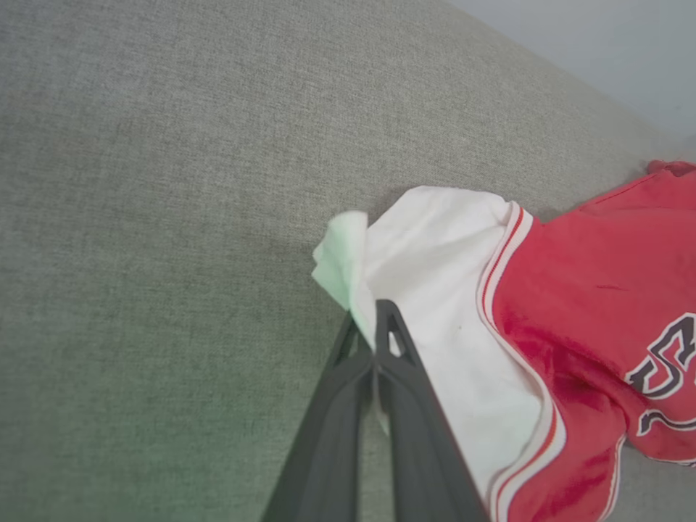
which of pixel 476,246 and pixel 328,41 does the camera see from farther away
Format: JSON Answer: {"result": "pixel 328,41"}
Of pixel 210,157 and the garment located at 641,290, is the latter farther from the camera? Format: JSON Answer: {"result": true}
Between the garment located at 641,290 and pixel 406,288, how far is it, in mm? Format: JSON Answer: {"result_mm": 150}
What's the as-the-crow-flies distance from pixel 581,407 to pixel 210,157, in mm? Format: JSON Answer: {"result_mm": 208}
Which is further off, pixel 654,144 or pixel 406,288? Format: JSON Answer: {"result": "pixel 654,144"}
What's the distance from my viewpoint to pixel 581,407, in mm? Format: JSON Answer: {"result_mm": 164}
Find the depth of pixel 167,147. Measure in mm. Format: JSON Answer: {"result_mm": 154}
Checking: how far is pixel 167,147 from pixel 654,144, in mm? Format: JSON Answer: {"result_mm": 372}
